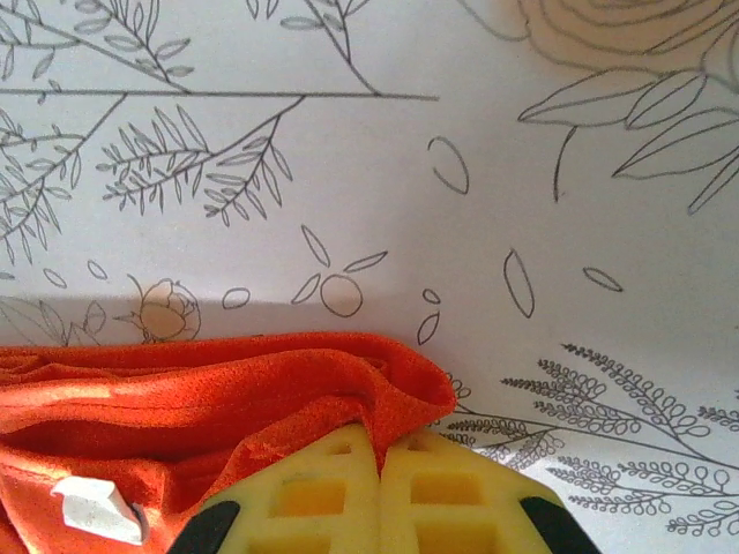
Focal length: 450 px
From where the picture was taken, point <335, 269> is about 0.091 m away.
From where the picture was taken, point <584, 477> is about 0.090 m away.
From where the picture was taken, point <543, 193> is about 0.074 m away.
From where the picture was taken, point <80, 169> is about 0.102 m away.
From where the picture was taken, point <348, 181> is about 0.084 m away.
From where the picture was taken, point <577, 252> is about 0.076 m away.
